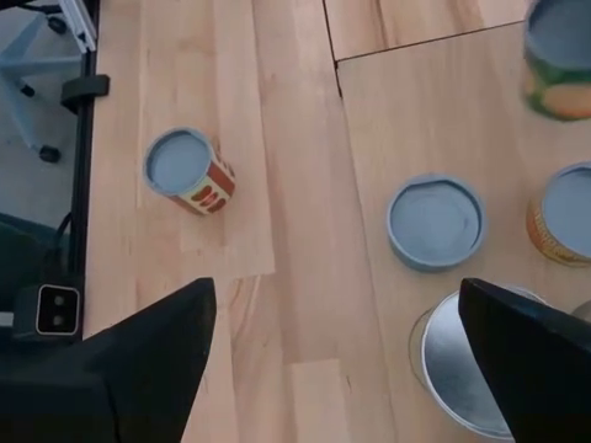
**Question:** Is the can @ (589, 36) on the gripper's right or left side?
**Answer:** right

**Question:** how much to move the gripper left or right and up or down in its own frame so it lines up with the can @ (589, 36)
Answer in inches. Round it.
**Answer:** right by 7; up by 3

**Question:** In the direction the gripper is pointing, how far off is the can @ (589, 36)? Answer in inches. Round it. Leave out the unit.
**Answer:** 7

